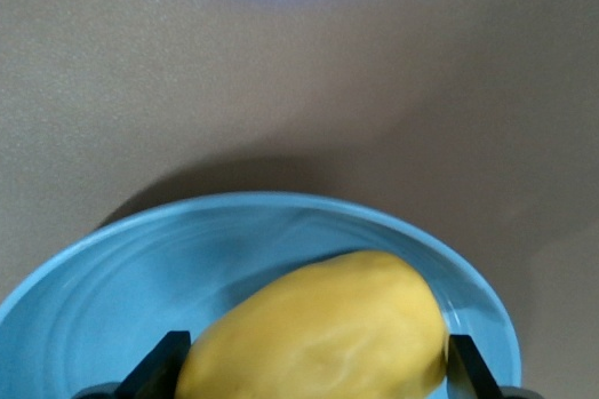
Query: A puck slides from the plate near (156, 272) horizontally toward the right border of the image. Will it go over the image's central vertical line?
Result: Yes
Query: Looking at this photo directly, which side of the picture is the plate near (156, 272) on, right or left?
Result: Left
